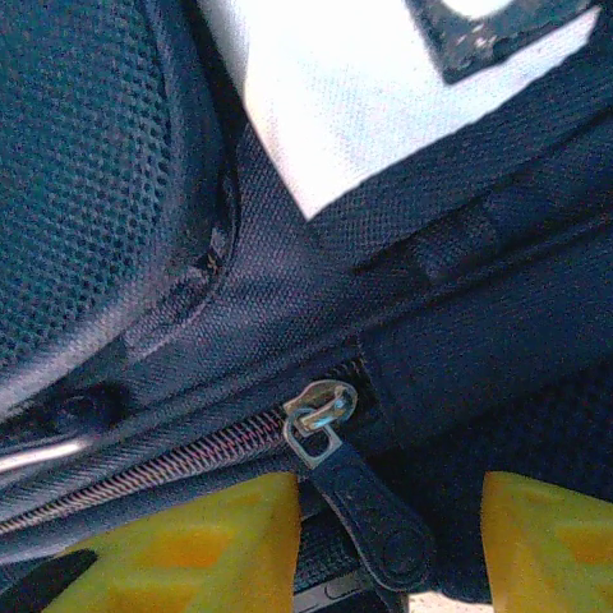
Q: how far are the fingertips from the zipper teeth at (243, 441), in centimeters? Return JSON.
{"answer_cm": 3.2}

